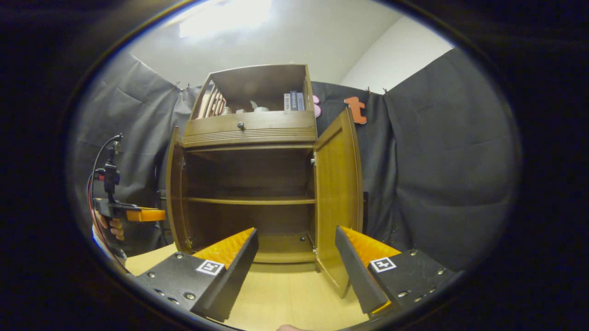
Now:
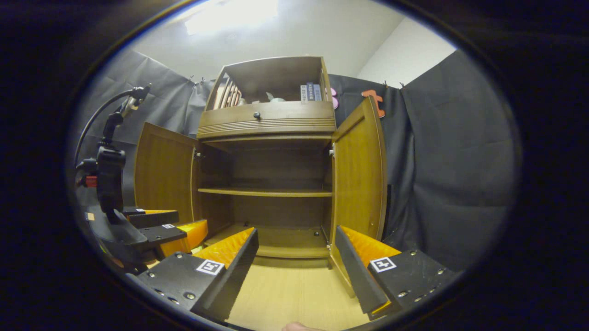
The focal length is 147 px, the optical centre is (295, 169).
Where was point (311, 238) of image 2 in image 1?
[297, 243]
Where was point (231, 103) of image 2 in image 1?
[215, 111]
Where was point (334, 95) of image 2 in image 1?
[317, 103]
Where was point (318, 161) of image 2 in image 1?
[300, 169]
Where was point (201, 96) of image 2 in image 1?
[187, 103]
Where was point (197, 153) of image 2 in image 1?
[183, 163]
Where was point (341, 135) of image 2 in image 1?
[322, 144]
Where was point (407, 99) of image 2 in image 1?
[389, 105]
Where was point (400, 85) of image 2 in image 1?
[383, 91]
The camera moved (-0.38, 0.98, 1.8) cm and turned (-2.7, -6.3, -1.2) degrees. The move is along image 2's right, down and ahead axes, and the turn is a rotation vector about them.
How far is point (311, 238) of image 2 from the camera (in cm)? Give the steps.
Same point in image 1: (297, 243)
Lens distortion: too large to triangulate
Depth by eye ≈ 64.7 cm
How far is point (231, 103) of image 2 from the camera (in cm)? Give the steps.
Same point in image 1: (215, 111)
Lens distortion: too large to triangulate
Depth by eye ≈ 81.5 cm
